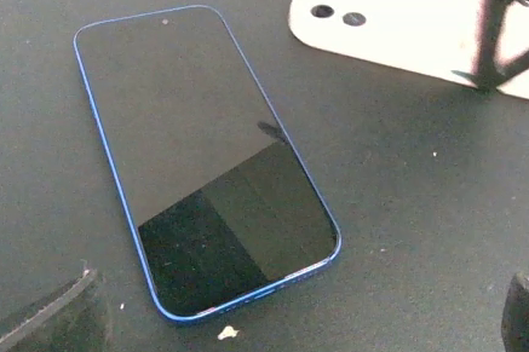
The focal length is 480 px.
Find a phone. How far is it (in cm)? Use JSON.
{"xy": [231, 221], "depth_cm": 18.2}
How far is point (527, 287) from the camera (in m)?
0.088
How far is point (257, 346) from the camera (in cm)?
15.9
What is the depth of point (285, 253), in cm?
17.9
